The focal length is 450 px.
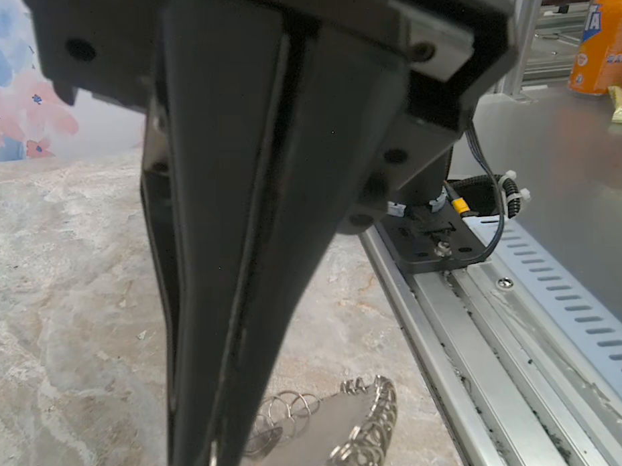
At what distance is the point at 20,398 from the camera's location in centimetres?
25.5

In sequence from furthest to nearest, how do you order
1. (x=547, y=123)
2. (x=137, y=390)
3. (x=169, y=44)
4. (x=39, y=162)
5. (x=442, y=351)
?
1. (x=547, y=123)
2. (x=39, y=162)
3. (x=442, y=351)
4. (x=137, y=390)
5. (x=169, y=44)

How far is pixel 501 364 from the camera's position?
295 mm

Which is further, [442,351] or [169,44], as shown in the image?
[442,351]

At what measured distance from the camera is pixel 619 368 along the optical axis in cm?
28.8

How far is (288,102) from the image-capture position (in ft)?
0.270

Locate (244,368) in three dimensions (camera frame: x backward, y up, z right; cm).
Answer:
(-7.9, -2.3, -1.2)

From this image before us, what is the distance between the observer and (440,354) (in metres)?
0.300

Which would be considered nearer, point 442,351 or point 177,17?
point 177,17

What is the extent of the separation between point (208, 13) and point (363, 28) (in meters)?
0.029

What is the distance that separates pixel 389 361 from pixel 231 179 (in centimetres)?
23.9

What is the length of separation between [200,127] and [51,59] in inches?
1.88

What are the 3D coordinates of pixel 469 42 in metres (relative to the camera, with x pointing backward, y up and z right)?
(-0.107, 0.037, 0.033)

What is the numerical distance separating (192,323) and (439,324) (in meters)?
0.275

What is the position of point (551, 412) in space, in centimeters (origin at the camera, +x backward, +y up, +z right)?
(-26.2, -9.6, 13.2)

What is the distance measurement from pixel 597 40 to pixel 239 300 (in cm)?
72.6

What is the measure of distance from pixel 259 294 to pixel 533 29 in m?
0.746

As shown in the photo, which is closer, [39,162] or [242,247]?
[242,247]

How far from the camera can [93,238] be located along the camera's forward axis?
1.365ft

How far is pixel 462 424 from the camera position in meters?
0.256

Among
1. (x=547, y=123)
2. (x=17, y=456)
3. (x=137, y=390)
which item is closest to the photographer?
(x=17, y=456)

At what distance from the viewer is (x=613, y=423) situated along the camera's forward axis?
0.836 ft

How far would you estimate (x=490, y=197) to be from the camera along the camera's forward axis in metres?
0.452
